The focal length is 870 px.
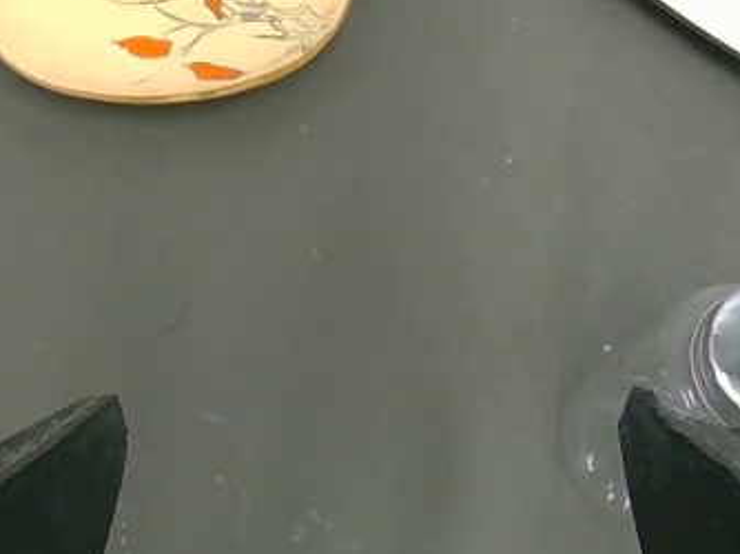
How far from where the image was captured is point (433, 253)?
415 mm

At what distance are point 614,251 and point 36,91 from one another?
294mm

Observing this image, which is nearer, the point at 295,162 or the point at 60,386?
the point at 60,386

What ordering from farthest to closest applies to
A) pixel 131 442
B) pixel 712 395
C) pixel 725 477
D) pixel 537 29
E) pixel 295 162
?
pixel 537 29 > pixel 295 162 > pixel 131 442 > pixel 712 395 > pixel 725 477

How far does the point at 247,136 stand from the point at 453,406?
0.543 feet

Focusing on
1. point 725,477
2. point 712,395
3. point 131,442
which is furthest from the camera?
point 131,442

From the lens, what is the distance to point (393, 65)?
455 mm

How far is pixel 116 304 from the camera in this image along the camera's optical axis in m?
0.39

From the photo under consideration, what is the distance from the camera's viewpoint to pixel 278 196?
417 mm

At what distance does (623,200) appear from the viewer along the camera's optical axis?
1.443 feet

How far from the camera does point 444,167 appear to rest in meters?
0.43

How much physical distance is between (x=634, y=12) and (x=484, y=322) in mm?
211

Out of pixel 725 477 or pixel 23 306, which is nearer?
pixel 725 477

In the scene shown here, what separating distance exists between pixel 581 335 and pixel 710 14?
0.20m

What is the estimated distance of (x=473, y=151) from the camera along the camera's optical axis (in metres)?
0.44

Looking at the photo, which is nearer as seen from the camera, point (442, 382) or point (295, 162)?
point (442, 382)

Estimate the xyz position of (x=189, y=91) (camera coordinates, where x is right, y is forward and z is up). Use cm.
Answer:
(-8.6, 41.4, 8.8)

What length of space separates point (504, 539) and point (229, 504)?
11.8 cm

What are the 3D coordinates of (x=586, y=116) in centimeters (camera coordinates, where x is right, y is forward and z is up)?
(11.3, 45.7, 8.4)

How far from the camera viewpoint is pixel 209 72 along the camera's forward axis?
1.388 feet

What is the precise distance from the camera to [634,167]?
1.471ft

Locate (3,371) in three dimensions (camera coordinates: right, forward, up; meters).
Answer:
(-0.158, 0.370, -0.041)
